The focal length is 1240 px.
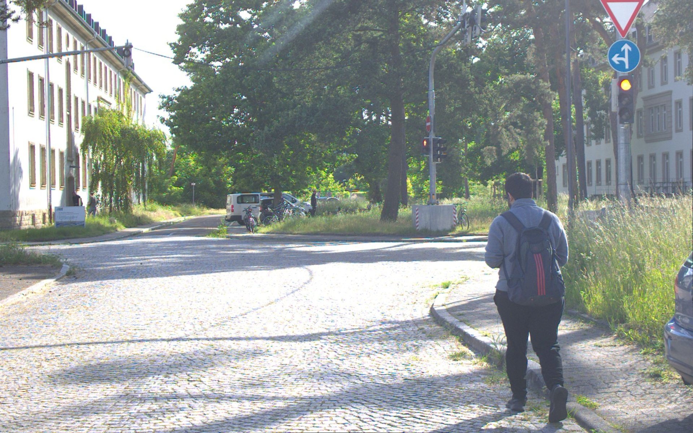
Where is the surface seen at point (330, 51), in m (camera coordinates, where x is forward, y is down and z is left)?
(51.13, -6.61, 0.56)

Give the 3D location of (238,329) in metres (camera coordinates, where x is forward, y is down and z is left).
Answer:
(14.46, 1.36, 1.23)

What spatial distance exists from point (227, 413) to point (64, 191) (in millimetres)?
58512

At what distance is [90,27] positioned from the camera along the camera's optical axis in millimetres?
74073

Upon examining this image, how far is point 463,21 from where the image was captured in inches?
1740

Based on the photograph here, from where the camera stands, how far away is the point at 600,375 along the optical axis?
392 inches

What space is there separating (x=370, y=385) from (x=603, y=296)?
4380mm

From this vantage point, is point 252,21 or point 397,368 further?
point 252,21

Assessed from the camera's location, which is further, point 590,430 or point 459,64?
point 459,64

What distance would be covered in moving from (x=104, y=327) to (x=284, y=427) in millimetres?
6971

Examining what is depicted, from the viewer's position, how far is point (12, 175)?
178ft

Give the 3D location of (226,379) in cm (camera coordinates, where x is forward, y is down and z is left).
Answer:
(1054, 141, 101)

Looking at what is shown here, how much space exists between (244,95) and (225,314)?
168ft

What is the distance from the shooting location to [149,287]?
21.8 m

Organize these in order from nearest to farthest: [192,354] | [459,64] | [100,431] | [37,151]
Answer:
[100,431] → [192,354] → [459,64] → [37,151]

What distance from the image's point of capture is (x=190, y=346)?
42.2ft

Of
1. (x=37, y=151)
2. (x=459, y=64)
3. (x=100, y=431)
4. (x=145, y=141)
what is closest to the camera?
(x=100, y=431)

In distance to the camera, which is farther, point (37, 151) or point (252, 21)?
point (252, 21)

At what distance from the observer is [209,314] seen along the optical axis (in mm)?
16383

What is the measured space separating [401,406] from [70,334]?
6.40m

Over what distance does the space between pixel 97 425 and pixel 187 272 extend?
56.8 ft

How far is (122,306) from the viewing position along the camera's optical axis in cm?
1797

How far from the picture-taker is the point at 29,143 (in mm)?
56147
